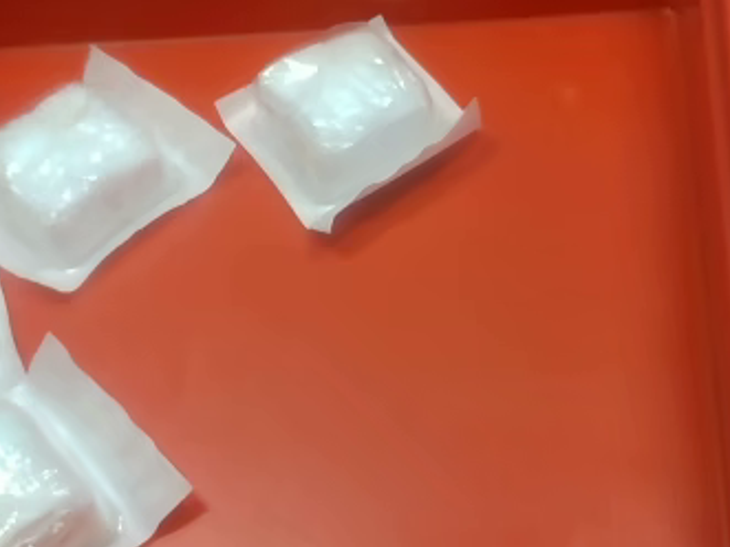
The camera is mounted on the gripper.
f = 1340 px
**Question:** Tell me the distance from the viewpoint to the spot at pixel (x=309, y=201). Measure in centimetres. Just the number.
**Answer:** 46.3

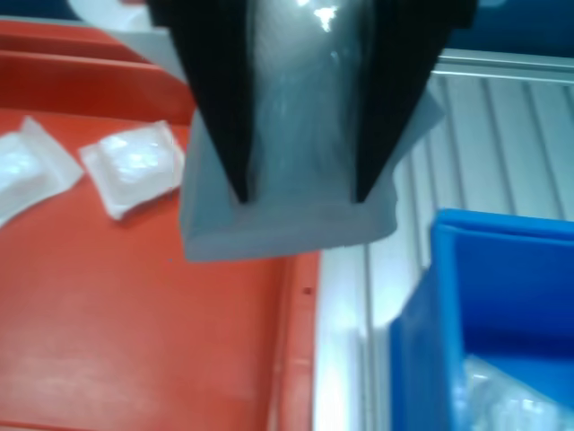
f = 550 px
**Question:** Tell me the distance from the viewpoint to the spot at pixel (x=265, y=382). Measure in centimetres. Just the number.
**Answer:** 35.5

